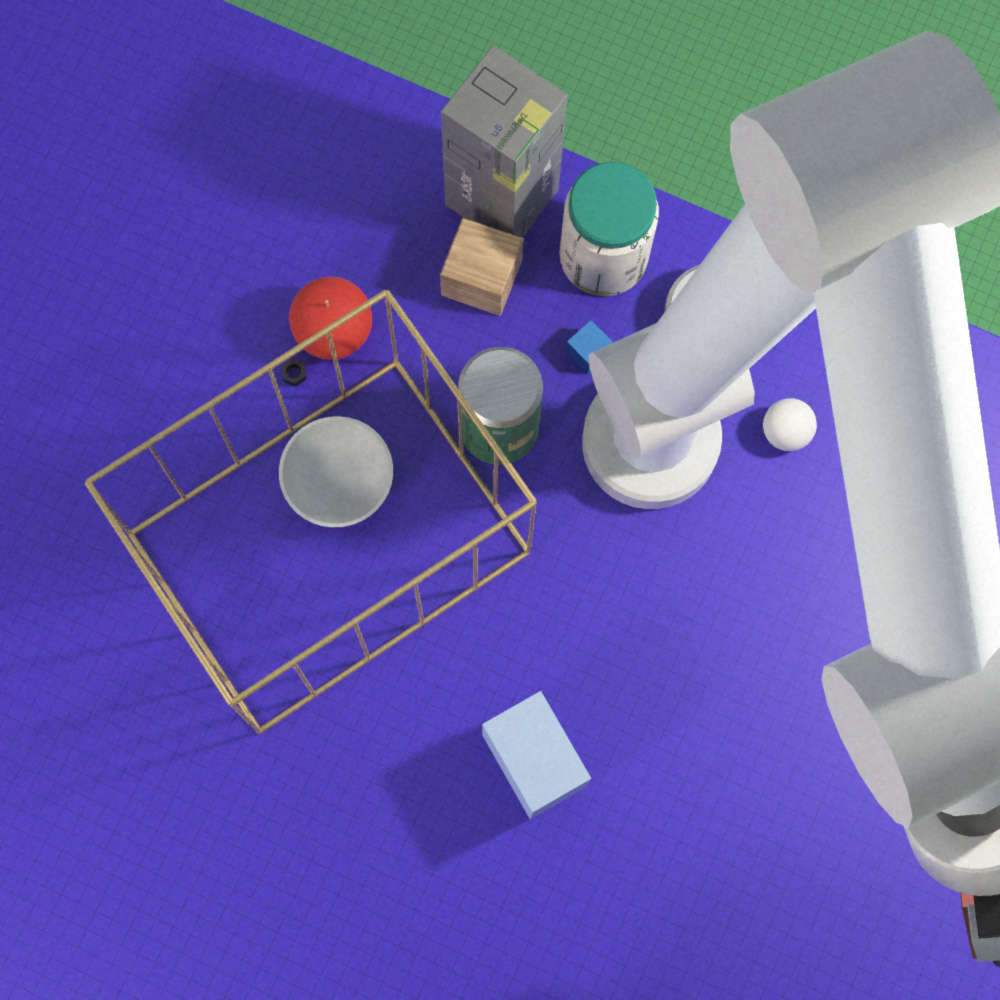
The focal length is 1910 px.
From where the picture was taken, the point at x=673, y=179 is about 2.4 m away.
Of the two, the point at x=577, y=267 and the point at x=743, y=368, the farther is the point at x=577, y=267.
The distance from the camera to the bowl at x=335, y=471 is 1.6 m.
